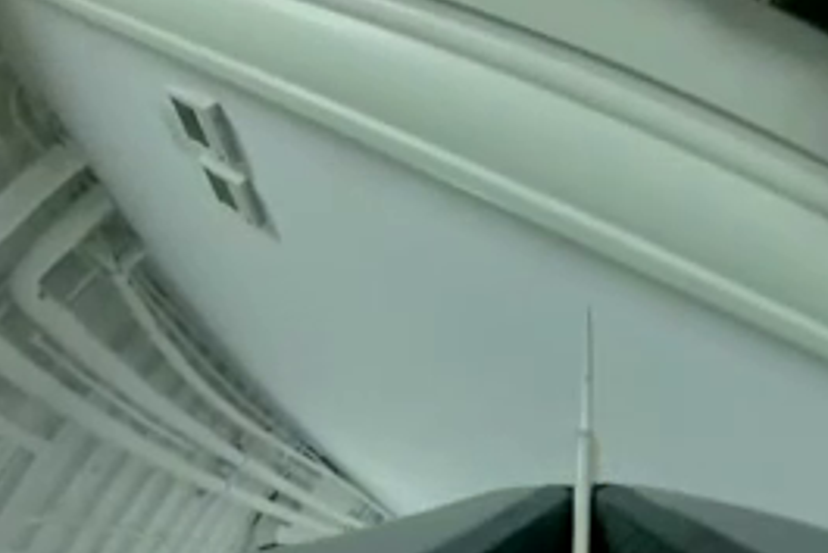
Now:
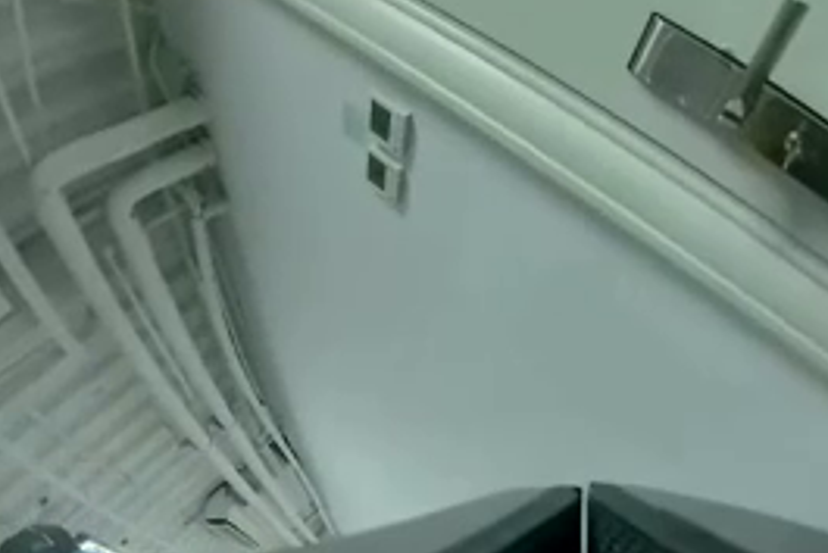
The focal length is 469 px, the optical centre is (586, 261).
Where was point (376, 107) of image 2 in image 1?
[179, 106]
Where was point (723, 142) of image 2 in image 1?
[711, 9]
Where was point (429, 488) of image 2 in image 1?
[451, 492]
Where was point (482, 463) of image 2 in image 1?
[490, 478]
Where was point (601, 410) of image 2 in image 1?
[600, 442]
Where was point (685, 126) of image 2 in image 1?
out of view
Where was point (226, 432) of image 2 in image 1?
[241, 469]
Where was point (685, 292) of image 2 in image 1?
[685, 306]
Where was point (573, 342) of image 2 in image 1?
[536, 374]
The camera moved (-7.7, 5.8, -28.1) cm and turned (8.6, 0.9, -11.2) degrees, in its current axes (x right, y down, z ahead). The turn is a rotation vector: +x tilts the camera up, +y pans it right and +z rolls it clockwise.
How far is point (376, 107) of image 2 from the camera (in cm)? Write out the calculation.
In image 1: (179, 106)
Lens distortion: too large to triangulate
Depth by eye ≈ 71.9 cm
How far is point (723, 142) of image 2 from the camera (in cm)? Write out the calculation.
In image 1: (711, 9)
Lens distortion: too large to triangulate
Depth by eye ≈ 49.3 cm
